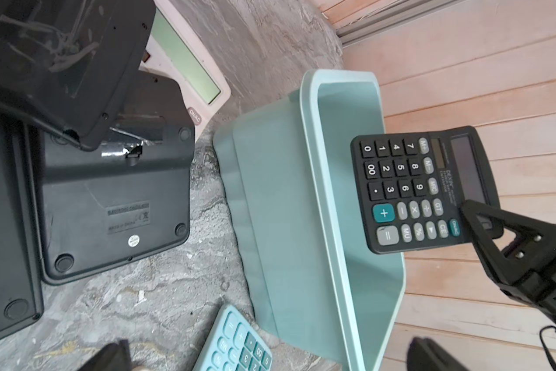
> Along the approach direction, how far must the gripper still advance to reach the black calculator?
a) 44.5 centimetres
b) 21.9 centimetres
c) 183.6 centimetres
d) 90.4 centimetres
b)
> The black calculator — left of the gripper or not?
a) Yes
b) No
b)
